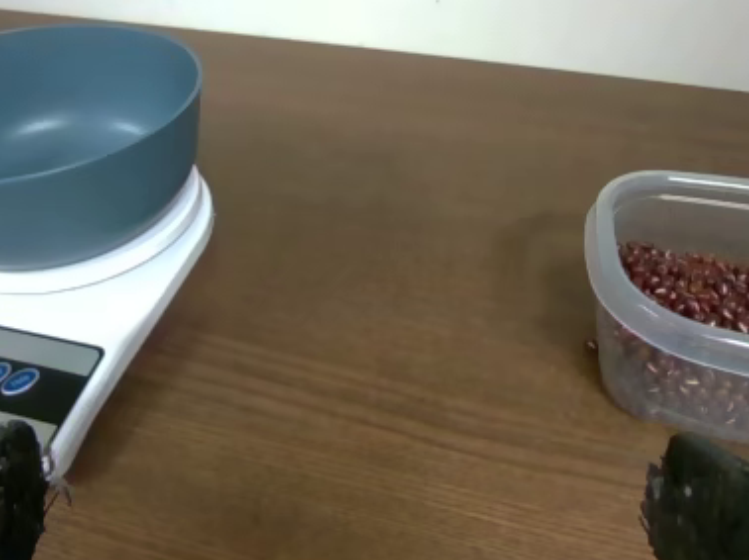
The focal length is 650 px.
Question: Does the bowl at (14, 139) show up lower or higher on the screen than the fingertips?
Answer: higher

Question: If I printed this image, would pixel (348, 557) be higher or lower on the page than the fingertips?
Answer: lower

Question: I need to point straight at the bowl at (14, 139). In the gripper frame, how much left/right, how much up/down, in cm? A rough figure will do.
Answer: left: 20 centimeters / down: 4 centimeters

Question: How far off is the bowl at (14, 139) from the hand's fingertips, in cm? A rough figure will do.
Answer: 36 centimeters

